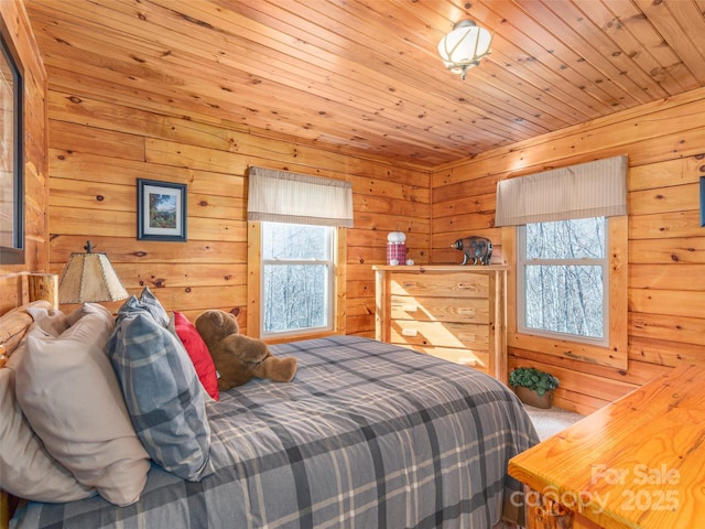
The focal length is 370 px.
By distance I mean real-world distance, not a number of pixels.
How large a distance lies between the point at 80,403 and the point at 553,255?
10.8ft

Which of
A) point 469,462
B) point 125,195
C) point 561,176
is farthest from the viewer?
point 561,176

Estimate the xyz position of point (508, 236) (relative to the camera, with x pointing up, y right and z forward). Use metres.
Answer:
(0.26, 1.42, 3.38)

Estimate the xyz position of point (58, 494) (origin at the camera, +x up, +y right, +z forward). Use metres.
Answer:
(-0.50, -0.64, 0.81)

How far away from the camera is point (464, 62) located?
5.87 ft

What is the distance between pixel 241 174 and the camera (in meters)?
3.01

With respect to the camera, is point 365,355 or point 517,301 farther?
point 517,301

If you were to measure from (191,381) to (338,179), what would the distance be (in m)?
2.77

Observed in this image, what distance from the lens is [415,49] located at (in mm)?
1919

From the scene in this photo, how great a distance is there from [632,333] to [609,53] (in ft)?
6.12

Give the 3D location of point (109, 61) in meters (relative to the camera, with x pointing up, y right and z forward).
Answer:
(1.12, -1.34, 2.04)

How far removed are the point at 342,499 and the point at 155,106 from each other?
268cm

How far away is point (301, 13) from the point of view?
1678mm

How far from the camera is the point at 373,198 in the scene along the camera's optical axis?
3.74 m

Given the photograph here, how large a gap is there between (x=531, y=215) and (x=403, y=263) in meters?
1.18

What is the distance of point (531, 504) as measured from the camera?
0.83m

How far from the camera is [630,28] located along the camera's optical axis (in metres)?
1.76

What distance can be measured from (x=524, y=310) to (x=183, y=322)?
9.42ft

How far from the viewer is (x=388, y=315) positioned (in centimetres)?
344

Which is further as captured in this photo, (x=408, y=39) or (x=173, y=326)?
(x=408, y=39)

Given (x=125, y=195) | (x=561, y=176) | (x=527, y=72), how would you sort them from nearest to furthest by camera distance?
1. (x=527, y=72)
2. (x=125, y=195)
3. (x=561, y=176)

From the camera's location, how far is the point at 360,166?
3658 mm

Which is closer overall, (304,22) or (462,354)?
(304,22)
